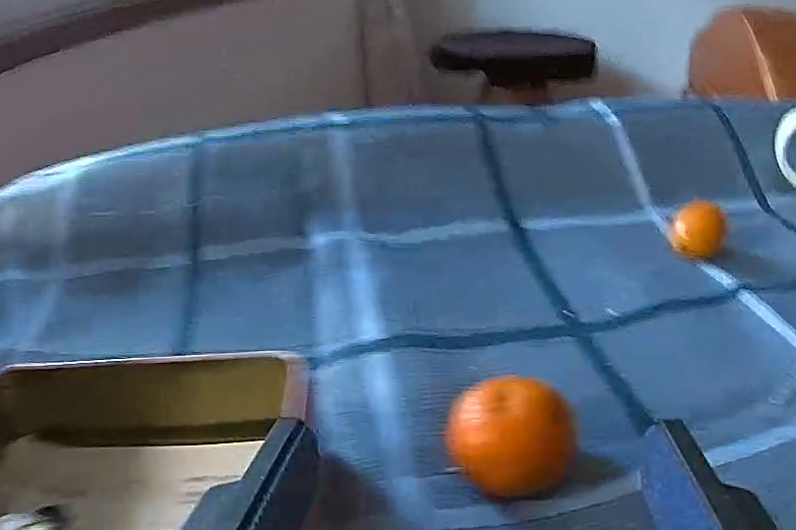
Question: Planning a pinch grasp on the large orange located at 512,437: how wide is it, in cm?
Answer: 4.8 cm.

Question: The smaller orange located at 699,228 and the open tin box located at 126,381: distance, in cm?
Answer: 32.2 cm.

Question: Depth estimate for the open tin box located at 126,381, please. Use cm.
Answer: 21.3 cm.

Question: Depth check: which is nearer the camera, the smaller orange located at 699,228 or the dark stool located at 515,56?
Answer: The smaller orange.

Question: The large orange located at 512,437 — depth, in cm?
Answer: 20.5 cm.

